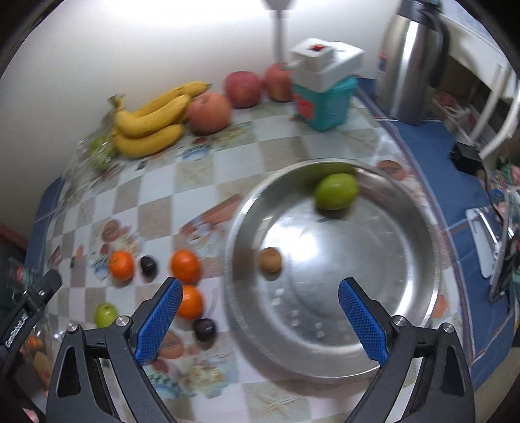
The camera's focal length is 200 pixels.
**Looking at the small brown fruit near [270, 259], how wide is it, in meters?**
roughly 0.022 m

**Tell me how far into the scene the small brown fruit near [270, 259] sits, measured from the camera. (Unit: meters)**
roughly 0.188 m

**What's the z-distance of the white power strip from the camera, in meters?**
roughly 0.168 m

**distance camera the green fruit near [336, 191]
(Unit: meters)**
roughly 0.197 m

